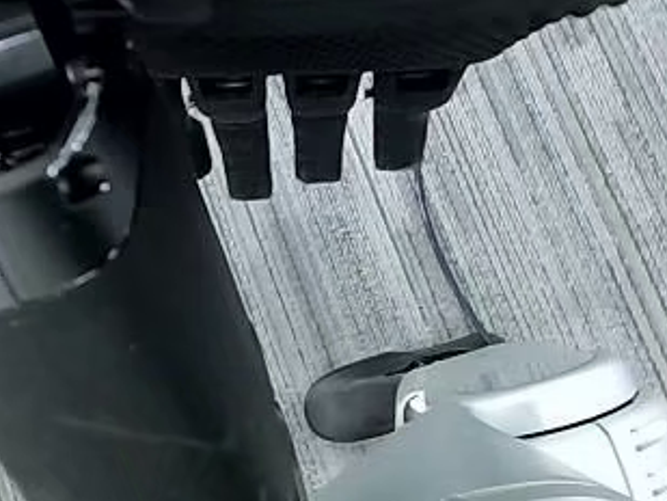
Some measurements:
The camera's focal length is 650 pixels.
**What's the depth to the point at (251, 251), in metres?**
It's roughly 0.617 m from the lens.

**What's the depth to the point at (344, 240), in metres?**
It's roughly 0.614 m from the lens.

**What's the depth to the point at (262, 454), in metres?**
It's roughly 0.086 m from the lens.

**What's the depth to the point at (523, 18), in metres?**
It's roughly 0.066 m from the lens.

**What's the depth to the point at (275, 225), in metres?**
It's roughly 0.618 m from the lens.

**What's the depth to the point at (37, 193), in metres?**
It's roughly 0.057 m from the lens.

